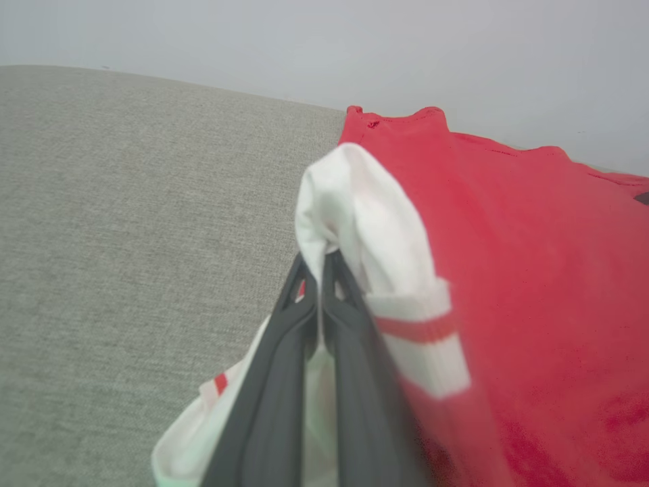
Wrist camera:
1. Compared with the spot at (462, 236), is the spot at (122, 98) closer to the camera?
no
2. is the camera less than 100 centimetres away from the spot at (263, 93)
yes
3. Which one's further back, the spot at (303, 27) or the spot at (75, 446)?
the spot at (303, 27)
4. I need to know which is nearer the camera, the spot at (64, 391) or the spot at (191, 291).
the spot at (64, 391)
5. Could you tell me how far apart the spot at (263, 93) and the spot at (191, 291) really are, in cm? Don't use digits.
forty-three centimetres
